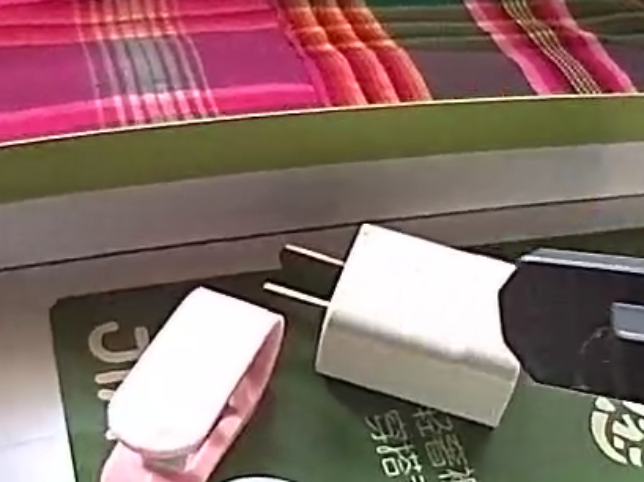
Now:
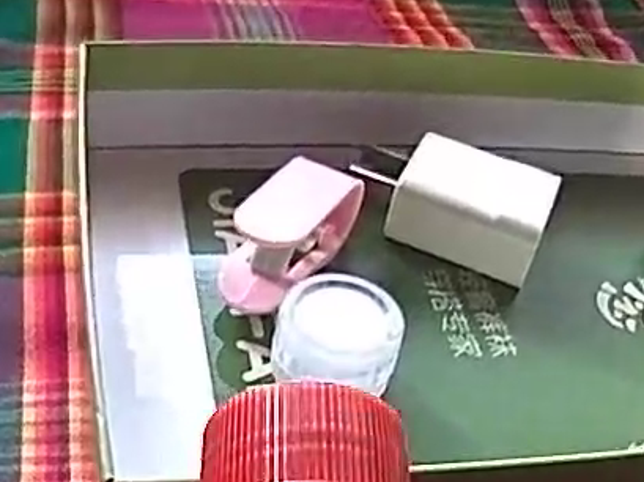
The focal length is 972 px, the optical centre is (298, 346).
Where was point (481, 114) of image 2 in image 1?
[427, 176]
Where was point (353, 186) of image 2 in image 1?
[269, 328]
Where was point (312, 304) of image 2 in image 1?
out of view
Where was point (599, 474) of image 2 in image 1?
out of view
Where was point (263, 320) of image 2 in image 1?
out of view
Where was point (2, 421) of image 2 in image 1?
out of view
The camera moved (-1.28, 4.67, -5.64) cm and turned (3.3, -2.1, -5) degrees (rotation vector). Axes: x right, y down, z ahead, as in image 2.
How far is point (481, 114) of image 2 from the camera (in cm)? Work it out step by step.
In image 1: (427, 176)
Lens distortion: too large to triangulate
Depth: about 28.3 cm
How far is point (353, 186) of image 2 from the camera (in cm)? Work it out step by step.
In image 1: (269, 328)
Lens distortion: small
With the camera's turn undone = (269, 328) rotated by (-3.3, 2.1, 5) degrees = (304, 383)
Shift in y = 383 - 186 = 197 px
Pixels from centre = 383 - 346 = 37 px
Depth = (focal length * move down - pixels from centre * move ahead) / shift = (972 * 4.67 - 37 * (-5.64)) / 197 = (4539.24 - (-208.68)) / 197 = 4747.92 / 197 = 24.1 cm
